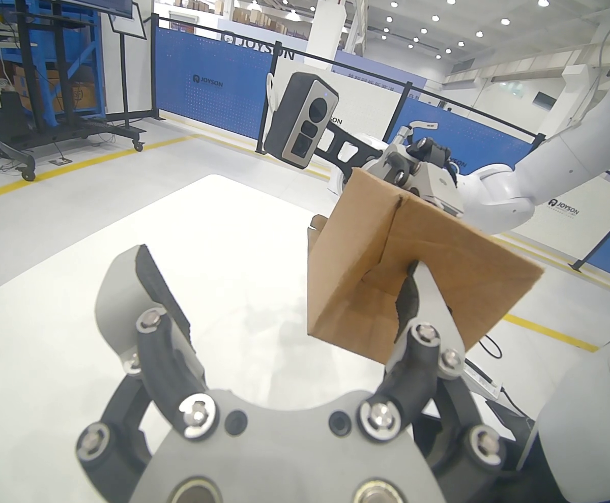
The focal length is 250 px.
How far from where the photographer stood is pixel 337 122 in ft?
9.056

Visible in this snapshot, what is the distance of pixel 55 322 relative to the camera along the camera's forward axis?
0.273 meters

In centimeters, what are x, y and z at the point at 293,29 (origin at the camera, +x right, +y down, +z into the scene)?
(-19.2, -401.6, 421.1)

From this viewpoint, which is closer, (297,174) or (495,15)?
(297,174)

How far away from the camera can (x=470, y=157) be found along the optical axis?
8.825 ft

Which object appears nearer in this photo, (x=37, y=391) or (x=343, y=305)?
(x=343, y=305)

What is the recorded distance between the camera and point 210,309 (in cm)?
37.2

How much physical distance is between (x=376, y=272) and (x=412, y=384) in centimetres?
5.6

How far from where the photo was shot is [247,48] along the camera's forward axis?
252.6 cm

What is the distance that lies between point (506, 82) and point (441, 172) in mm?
6525

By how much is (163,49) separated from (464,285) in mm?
3927

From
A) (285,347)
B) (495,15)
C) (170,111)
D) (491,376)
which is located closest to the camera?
(285,347)

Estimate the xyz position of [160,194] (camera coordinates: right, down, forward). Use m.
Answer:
(-1.054, -0.417, 1.702)

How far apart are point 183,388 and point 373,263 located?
0.088m

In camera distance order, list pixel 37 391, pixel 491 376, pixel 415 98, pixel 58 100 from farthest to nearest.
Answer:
pixel 415 98 → pixel 58 100 → pixel 491 376 → pixel 37 391

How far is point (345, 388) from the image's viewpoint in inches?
13.62

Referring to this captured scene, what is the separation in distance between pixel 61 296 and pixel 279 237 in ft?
1.360

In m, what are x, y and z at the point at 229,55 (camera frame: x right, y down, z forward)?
(-0.836, -2.196, 2.589)

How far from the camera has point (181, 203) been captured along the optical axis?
0.576m

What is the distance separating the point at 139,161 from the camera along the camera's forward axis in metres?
2.008

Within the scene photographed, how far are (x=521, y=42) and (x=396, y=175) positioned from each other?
6.646m

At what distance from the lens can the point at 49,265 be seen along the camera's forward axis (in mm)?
328
